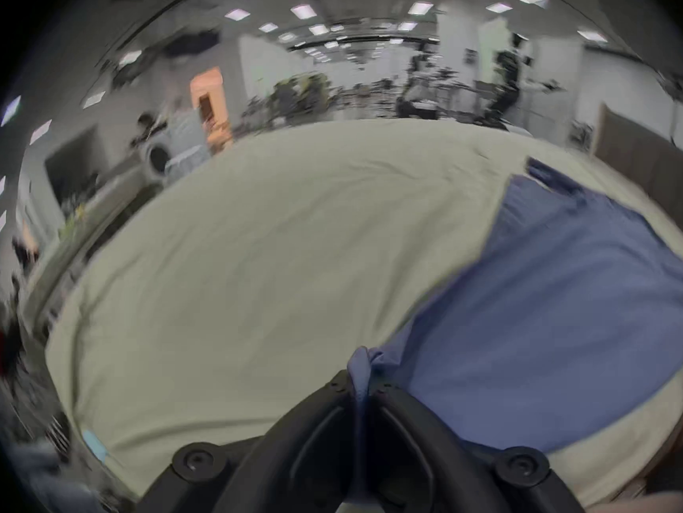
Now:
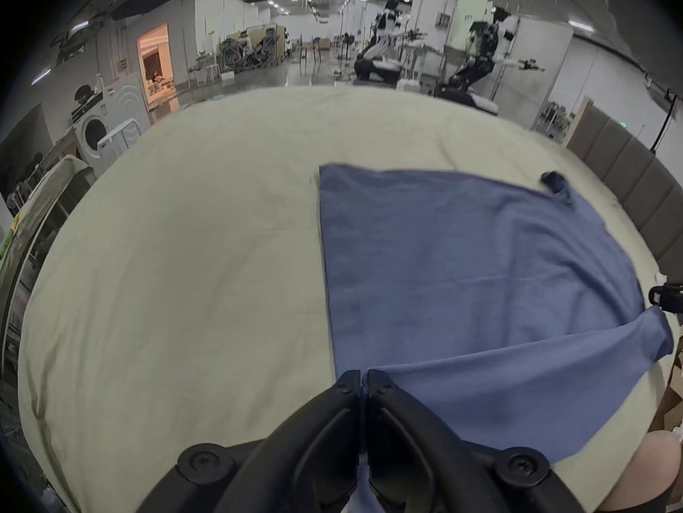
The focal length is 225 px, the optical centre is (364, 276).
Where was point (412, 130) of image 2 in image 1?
[449, 140]
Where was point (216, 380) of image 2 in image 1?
[317, 234]
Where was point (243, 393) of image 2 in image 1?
[339, 238]
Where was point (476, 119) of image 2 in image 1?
[503, 135]
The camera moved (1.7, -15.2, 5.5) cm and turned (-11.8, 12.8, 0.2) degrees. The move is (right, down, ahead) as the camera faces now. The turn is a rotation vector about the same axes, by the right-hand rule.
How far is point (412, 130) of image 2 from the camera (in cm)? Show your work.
In image 1: (449, 140)
Lens distortion: too large to triangulate
Estimated depth ≈ 39.3 cm
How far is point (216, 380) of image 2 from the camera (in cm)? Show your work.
In image 1: (317, 234)
Lens distortion: too large to triangulate
Estimated depth ≈ 12.5 cm
